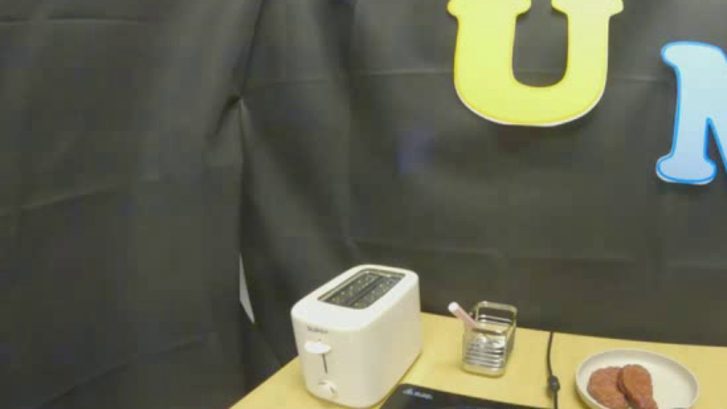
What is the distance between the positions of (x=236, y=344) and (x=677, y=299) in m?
1.102

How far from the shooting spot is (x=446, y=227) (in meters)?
0.912

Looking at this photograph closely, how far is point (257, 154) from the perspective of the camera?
1.160 m

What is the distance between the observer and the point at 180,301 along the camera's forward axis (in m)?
0.976

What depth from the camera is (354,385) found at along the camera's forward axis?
58.5 centimetres

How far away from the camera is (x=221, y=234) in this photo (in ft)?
3.526

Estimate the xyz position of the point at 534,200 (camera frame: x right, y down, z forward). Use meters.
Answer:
(0.344, -0.012, 0.808)

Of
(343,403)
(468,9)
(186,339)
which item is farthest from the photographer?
(186,339)

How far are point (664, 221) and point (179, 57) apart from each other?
3.901ft

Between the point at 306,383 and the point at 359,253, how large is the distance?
0.452 m

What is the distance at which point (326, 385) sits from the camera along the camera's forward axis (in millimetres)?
602

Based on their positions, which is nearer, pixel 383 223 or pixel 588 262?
pixel 588 262

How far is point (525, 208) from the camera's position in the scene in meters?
0.820

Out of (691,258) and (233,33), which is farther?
(233,33)

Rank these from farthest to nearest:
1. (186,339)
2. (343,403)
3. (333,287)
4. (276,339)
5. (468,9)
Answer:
(276,339), (186,339), (468,9), (333,287), (343,403)

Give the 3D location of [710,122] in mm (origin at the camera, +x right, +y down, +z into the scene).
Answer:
(647, -204, 602)

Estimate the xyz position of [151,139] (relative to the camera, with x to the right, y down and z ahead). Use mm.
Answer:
(-521, -178, 918)

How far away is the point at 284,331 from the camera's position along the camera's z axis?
1216mm

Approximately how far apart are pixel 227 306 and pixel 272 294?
0.171 metres

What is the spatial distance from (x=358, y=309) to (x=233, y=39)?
886 millimetres

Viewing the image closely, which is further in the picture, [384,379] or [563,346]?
[563,346]

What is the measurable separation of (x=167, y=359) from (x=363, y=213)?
0.658 meters

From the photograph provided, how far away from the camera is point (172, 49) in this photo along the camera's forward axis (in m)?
0.921
